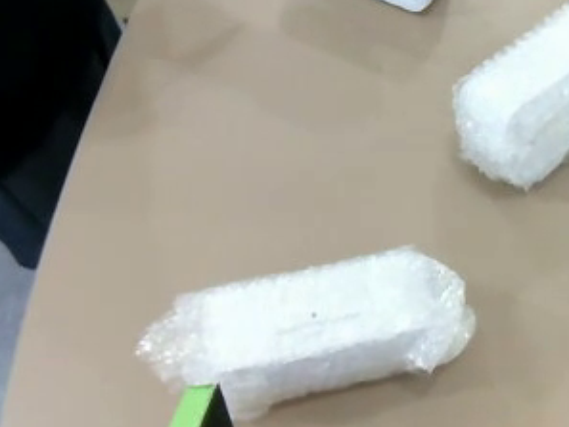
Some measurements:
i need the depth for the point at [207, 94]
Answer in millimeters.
571 mm.
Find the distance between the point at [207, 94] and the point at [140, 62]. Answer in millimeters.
81 mm.
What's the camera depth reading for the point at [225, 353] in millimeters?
380 mm.
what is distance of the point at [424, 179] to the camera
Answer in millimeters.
494 mm.
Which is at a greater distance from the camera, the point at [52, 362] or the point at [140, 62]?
The point at [140, 62].
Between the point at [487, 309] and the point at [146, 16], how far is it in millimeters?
408 mm.
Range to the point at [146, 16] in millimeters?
630 mm.
